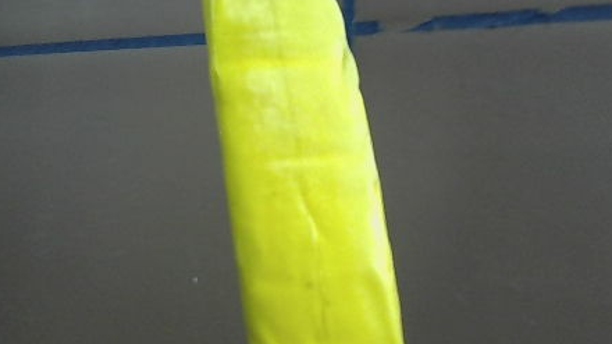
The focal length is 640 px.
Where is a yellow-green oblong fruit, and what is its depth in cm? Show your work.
Position in the image: (320, 298)
Opposite edges: (224, 166), (370, 145)
Span in pixels = √((370 - 224)² + (166 - 145)²) = 148 px
Real span ≈ 3.0 cm
Depth = focal length × real span / span in pixels = 640 × 3.0 / 148 = 13.0 cm
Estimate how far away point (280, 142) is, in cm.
12.7
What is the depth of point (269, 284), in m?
0.122
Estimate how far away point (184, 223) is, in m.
0.486
